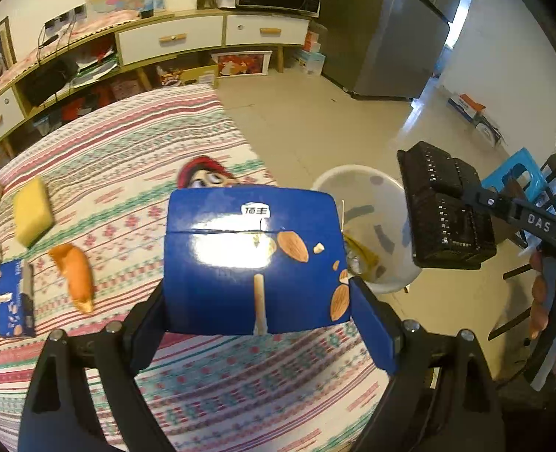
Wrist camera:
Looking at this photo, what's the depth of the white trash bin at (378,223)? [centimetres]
37.8
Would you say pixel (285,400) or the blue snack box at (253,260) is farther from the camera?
pixel (285,400)
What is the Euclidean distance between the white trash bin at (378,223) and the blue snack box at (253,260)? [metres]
0.338
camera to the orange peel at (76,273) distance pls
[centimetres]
14.3
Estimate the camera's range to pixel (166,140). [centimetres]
26.2
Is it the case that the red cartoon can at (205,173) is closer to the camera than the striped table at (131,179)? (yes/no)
yes
